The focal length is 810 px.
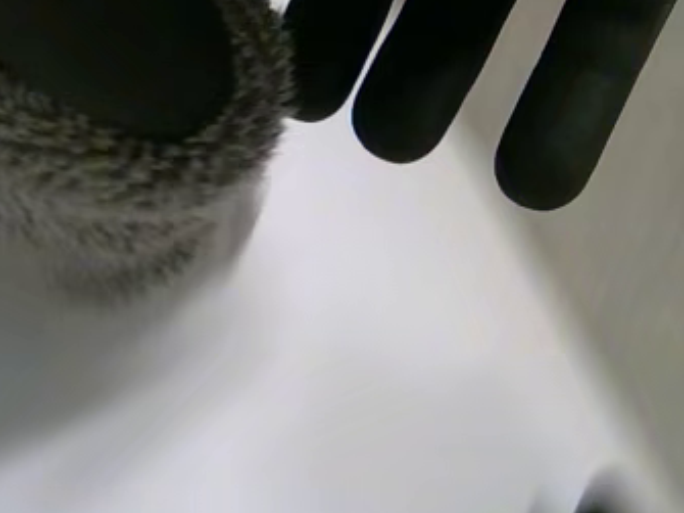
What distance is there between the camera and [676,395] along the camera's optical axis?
65.9cm

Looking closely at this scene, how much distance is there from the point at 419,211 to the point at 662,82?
30.7 cm

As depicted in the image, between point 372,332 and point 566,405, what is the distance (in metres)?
0.18

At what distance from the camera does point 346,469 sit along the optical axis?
0.26 meters

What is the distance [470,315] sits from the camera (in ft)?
1.30

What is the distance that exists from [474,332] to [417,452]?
10.3 cm

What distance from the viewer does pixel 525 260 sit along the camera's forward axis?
0.51 m

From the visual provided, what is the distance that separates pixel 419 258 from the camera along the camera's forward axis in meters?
0.38

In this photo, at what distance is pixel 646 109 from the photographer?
618mm

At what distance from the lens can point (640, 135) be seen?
0.62 meters

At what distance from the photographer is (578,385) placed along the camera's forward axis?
1.568 ft

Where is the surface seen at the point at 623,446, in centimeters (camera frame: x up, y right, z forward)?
(-11.0, 16.5, 49.2)

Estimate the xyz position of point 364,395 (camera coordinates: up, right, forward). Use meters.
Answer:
(-0.048, 0.008, 0.289)

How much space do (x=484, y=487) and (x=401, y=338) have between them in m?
0.07

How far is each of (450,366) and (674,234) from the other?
1.159ft

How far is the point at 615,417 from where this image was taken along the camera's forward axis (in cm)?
50.8

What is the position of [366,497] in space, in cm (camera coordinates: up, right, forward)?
(-7.7, 0.8, 26.7)
